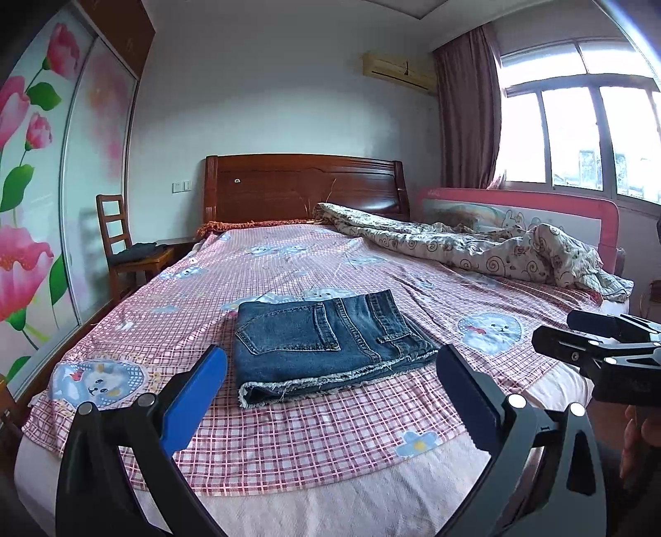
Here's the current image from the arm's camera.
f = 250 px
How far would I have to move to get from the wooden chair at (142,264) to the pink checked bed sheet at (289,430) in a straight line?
54.1 inches.
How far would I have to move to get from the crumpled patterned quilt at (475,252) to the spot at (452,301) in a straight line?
13.5 inches.
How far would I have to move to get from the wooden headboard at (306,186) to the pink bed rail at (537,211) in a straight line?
69.0 inches.
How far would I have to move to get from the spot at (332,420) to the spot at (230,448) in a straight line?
4.3 inches.
